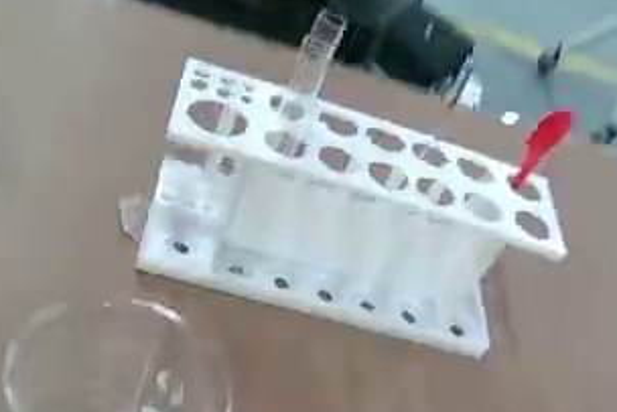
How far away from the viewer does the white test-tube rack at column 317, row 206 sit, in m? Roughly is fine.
Approx. 0.43 metres.
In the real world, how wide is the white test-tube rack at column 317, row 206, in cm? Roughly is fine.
Approx. 12 centimetres.
